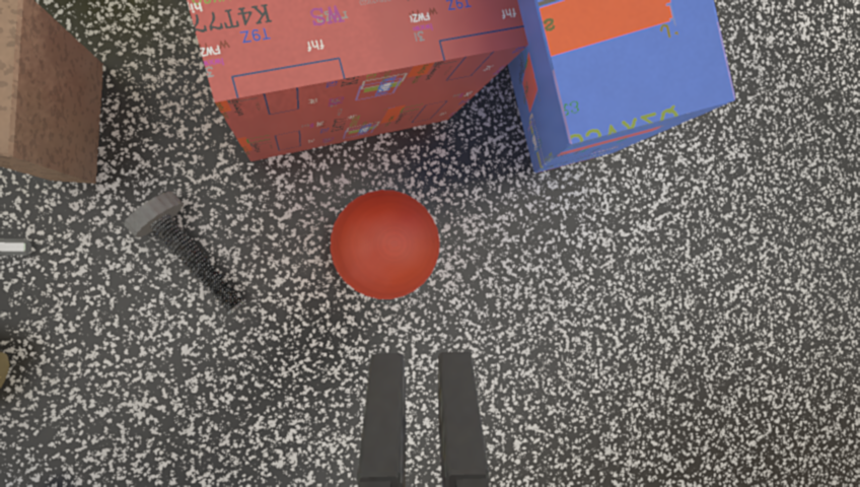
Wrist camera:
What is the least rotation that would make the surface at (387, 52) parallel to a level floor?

roughly 0°

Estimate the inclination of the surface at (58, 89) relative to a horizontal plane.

roughly 90°

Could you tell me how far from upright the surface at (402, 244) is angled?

roughly 82°

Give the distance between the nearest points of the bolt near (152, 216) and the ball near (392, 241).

roughly 0.035 m

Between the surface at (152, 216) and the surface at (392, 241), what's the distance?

roughly 0.081 m

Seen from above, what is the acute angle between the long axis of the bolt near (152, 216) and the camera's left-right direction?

roughly 50°

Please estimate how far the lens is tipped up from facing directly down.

roughly 14°

